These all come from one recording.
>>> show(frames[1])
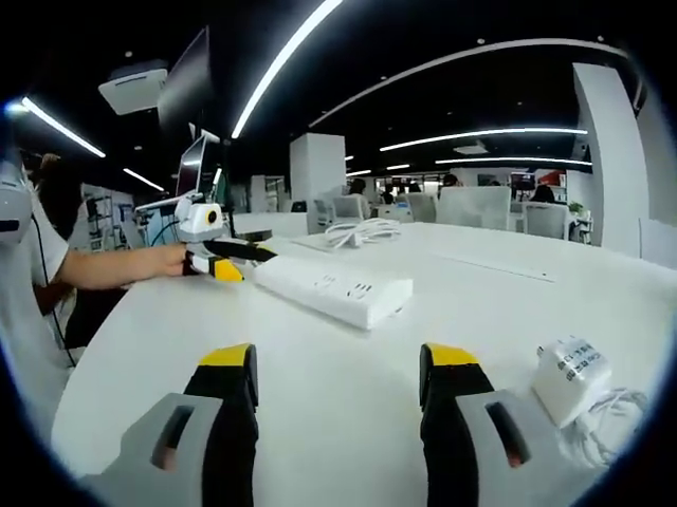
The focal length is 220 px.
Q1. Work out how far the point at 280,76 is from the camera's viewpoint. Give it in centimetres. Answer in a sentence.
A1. The depth is 250.1cm.

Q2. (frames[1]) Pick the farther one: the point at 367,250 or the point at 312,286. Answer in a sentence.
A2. I'd go with the point at 367,250.

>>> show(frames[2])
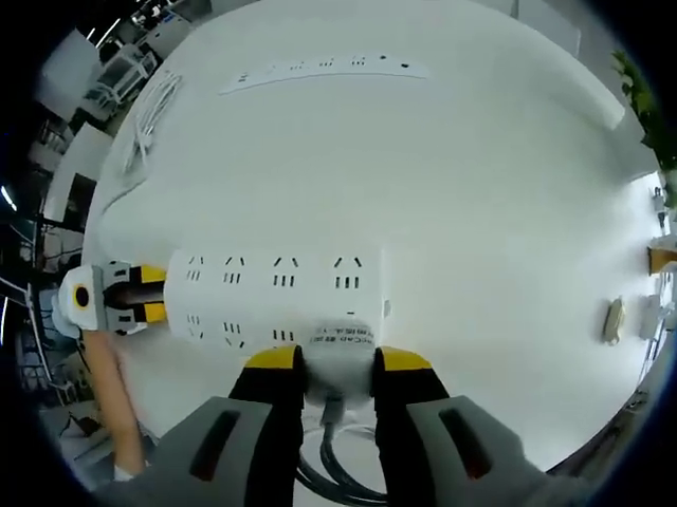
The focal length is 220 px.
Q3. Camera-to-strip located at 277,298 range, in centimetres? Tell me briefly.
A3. Looks like 15.8cm.

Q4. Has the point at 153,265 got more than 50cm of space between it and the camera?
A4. no

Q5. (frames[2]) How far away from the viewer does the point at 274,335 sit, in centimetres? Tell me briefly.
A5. Close to 15.5cm.

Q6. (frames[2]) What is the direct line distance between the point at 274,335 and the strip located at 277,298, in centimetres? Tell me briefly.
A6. Close to 3.0cm.

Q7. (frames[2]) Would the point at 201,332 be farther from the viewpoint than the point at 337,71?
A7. no

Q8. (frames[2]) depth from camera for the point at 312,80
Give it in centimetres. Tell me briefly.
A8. Around 21.9cm.

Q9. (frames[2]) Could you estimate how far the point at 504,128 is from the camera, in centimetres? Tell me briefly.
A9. 17.9cm, roughly.

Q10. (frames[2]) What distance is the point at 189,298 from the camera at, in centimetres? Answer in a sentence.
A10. The camera is 16.7cm from the point at 189,298.

